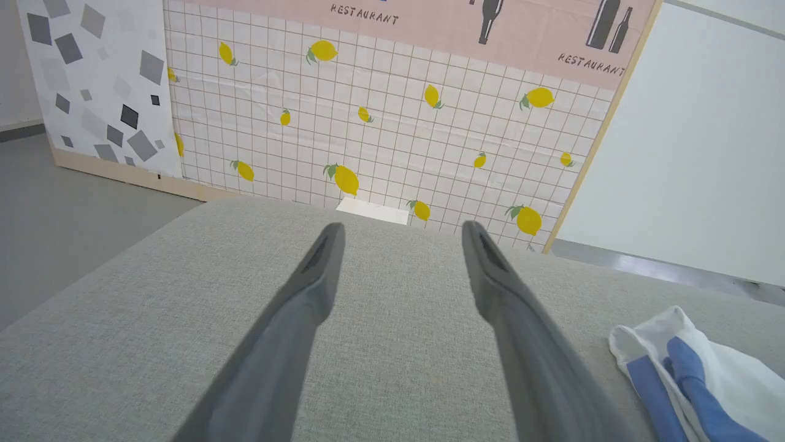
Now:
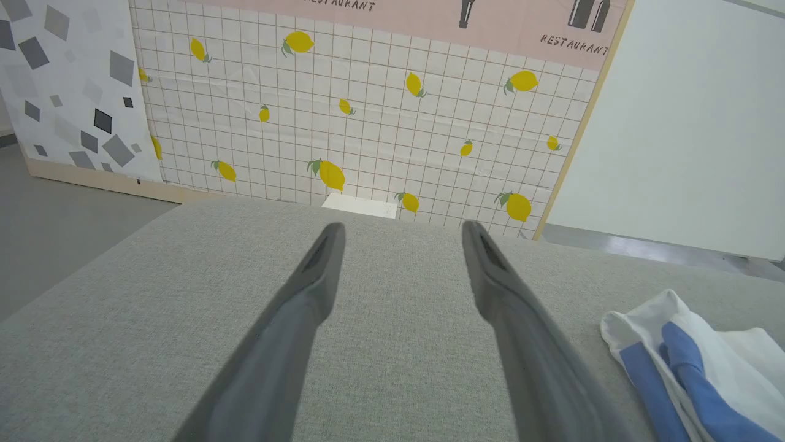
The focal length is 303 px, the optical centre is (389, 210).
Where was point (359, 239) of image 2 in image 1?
[378, 244]
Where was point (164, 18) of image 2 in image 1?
[196, 21]
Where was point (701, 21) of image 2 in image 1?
[719, 46]
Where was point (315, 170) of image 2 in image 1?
[331, 175]
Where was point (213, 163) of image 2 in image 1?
[233, 163]
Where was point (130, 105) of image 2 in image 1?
[157, 103]
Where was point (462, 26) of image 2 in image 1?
[482, 42]
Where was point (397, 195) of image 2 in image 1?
[409, 203]
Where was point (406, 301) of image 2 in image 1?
[422, 304]
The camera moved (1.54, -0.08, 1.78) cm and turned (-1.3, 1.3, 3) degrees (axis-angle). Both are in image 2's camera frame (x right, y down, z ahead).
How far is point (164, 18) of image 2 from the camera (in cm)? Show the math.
In image 1: (196, 21)
Lens distortion: too large to triangulate
Estimated depth ≈ 77.8 cm
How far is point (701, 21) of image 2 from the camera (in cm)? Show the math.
In image 1: (719, 46)
Lens distortion: too large to triangulate
Estimated depth ≈ 82.5 cm
